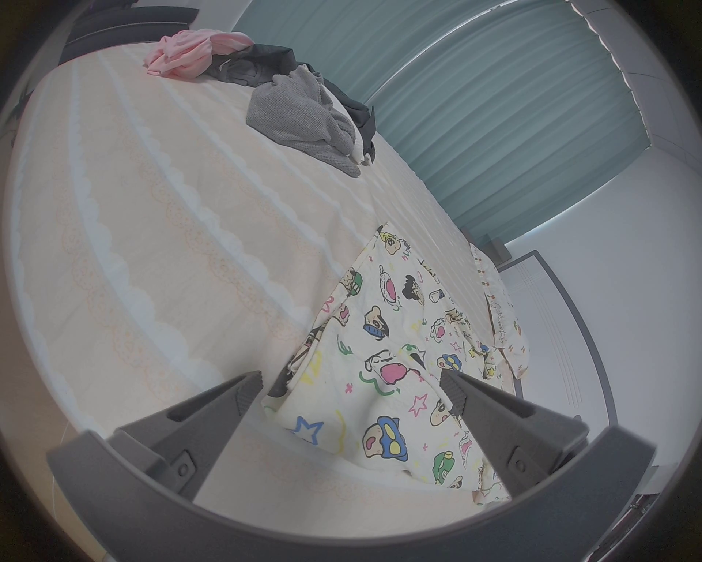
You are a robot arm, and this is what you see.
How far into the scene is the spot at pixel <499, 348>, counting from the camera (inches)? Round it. 24
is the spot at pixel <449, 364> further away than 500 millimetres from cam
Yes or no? No
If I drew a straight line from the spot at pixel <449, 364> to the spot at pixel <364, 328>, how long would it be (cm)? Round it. 20
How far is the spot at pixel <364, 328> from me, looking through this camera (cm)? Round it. 16
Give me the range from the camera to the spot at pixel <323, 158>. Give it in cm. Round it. 30
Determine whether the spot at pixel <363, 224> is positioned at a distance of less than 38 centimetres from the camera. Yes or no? Yes
